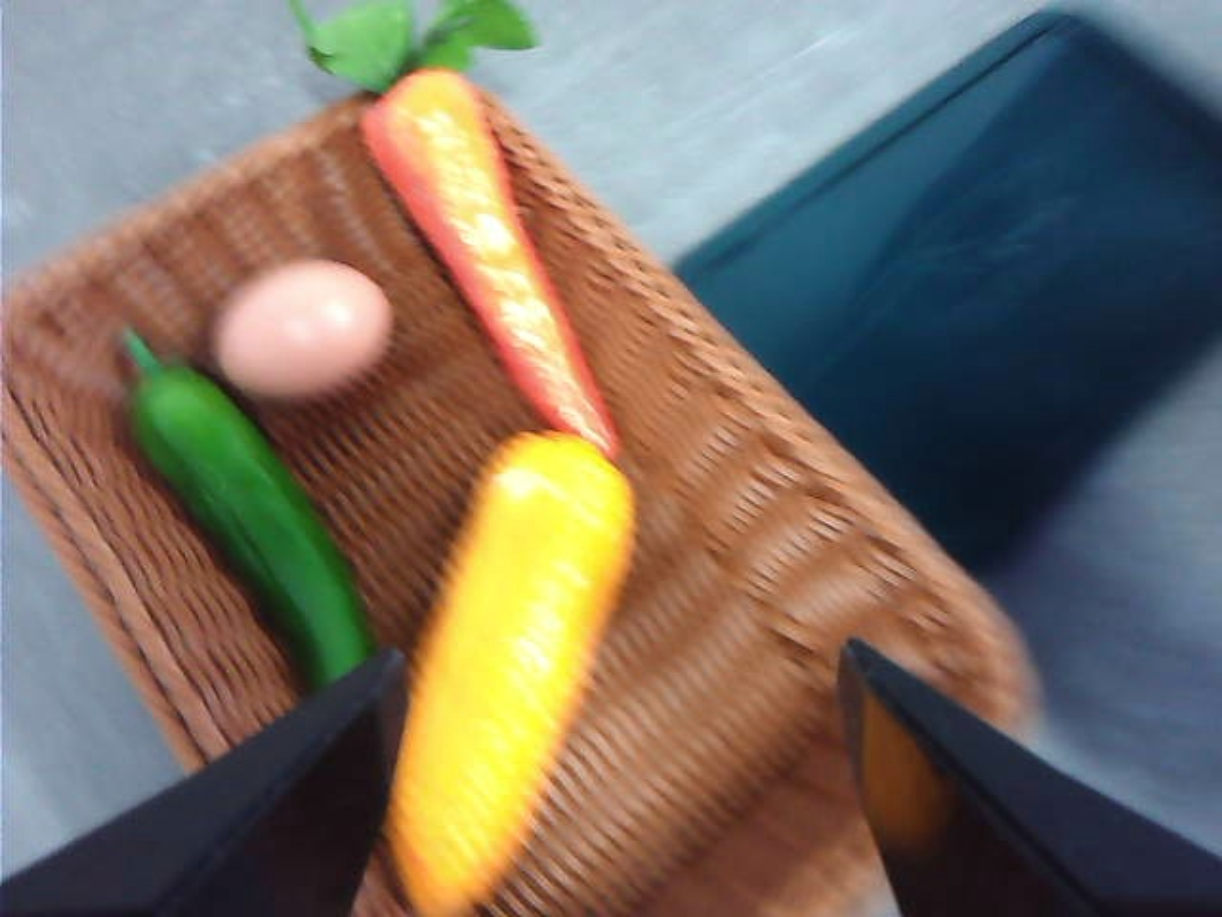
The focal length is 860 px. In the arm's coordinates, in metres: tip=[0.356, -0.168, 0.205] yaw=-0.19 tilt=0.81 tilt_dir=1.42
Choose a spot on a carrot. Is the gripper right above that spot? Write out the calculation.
Carrot: pixel (485, 239)
Where the gripper would land: (653, 784)
Error right in the image ≈ -0.053 m
Error up in the image ≈ 0.167 m
Image right, in the arm's axes = (cos(yaw), sin(yaw)) = (cos(-0.19), sin(-0.19)) = (0.982, -0.189)
Image up, in the arm's axes = (-sin(yaw), cos(yaw)) = (0.189, 0.982)
Move = error right * image right + error up * image up = -0.053 * (0.982, -0.189) + 0.167 * (0.189, 0.982) = (-0.020, 0.174) m
New position = tip + move = (0.356, -0.168) + (-0.020, 0.174) = (0.336, 0.006) m
Length of the move = sqrt((-0.020)^2 + 0.174^2) = 0.175 m
Lined up (within 0.02 m)? 0.175 >= 0.02, so no
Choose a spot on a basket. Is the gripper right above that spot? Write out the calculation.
Basket: pixel (764, 574)
Where the gripper would land: (653, 784)
Error right in the image ≈ 0.039 m
Error up in the image ≈ 0.066 m
Image right, in the arm's axes = (cos(yaw), sin(yaw)) = (cos(-0.19), sin(-0.19)) = (0.982, -0.189)
Image up, in the arm's axes = (-sin(yaw), cos(yaw)) = (0.189, 0.982)
Move = error right * image right + error up * image up = 0.039 * (0.982, -0.189) + 0.066 * (0.189, 0.982) = (0.051, 0.057) m
New position = tip + move = (0.356, -0.168) + (0.051, 0.057) = (0.407, -0.111) m
Length of the move = sqrt(0.051^2 + 0.057^2) = 0.076 m
Lined up (within 0.02 m)? 0.076 >= 0.02, so no
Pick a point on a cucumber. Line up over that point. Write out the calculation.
Cucumber: pixel (247, 505)
Where the gripper would land: (653, 784)
Error right in the image ≈ -0.128 m
Error up in the image ≈ 0.081 m
Image right, in the arm's axes = (cos(yaw), sin(yaw)) = (cos(-0.19), sin(-0.19)) = (0.982, -0.189)
Image up, in the arm's axes = (-sin(yaw), cos(yaw)) = (0.189, 0.982)
Move = error right * image right + error up * image up = -0.128 * (0.982, -0.189) + 0.081 * (0.189, 0.982) = (-0.110, 0.104) m
New position = tip + move = (0.356, -0.168) + (-0.110, 0.104) = (0.246, -0.064) m
Length of the move = sqrt((-0.110)^2 + 0.104^2) = 0.151 m
Lined up before the move (within 0.02 m)? 0.151 >= 0.02, so no
